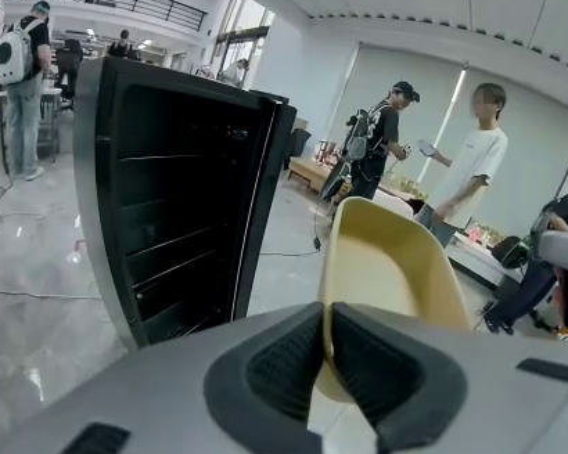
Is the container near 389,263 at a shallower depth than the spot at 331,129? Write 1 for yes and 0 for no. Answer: 1
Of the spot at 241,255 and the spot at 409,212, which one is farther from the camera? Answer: The spot at 409,212
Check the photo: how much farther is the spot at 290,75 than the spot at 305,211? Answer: ~0.8 m
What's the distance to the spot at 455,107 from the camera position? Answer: ~1.9 m
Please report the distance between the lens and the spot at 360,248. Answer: ~0.2 m
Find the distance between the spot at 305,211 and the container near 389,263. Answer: ~2.3 m
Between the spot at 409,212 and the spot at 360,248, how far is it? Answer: ~2.5 m
